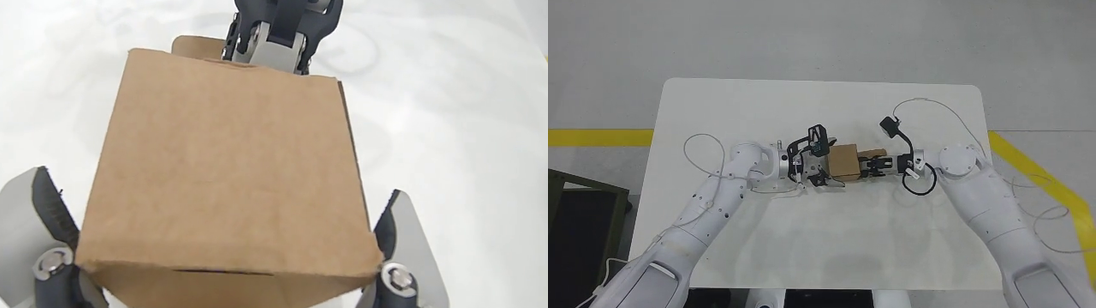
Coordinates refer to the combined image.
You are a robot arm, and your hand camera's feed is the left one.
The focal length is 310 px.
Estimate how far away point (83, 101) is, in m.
0.196
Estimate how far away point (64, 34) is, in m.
0.222
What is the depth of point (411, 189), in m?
0.200
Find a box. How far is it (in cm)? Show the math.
Location: (230, 174)
Endpoints: (96, 172), (366, 211)
Apparent size = sqrt((366 - 96)^2 + (211 - 172)^2) = 273 px
Actual size: about 8.1 cm
Depth = focal length * actual size / apparent size = 310 * 8.1 / 273 = 9.2 cm
